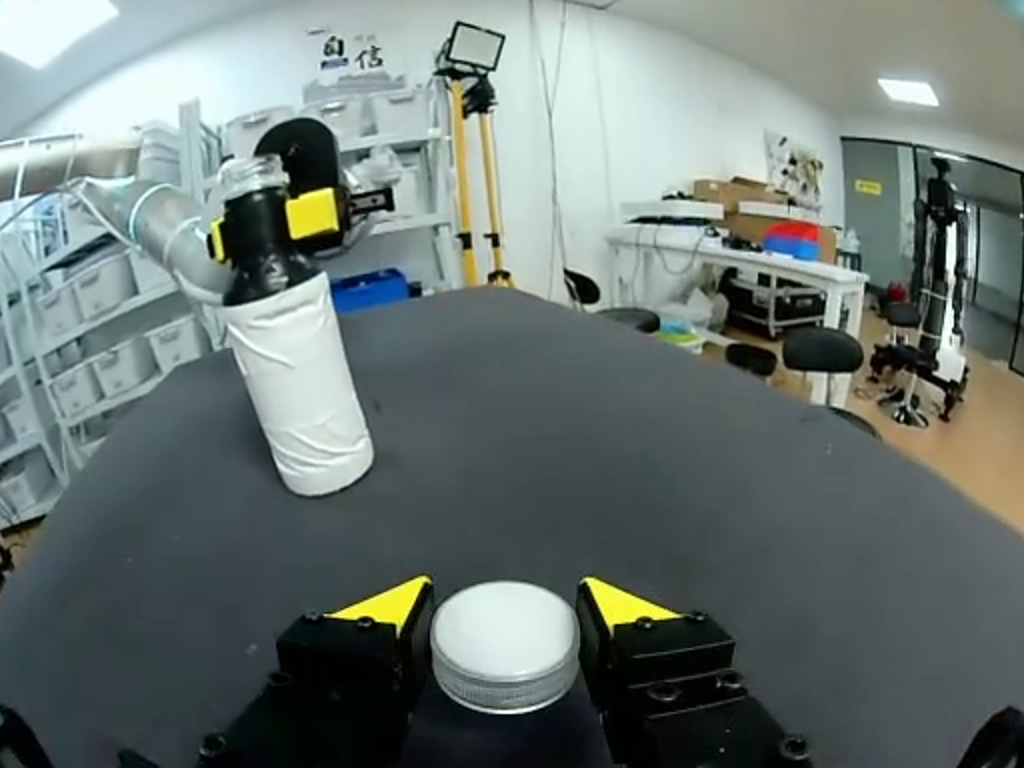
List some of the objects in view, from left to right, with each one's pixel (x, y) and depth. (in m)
1. white storage bin: [179, 343]; 1.446 m
2. white storage bin: [241, 135]; 1.167 m
3. white storage bin: [345, 117]; 1.365 m
4. blue plastic bin: [385, 287]; 1.748 m
5. white storage bin: [405, 113]; 1.438 m
6. black stool: [583, 291]; 1.537 m
7. white desk: [653, 265]; 2.610 m
8. black stool: [755, 361]; 1.780 m
9. black stool: [825, 351]; 0.988 m

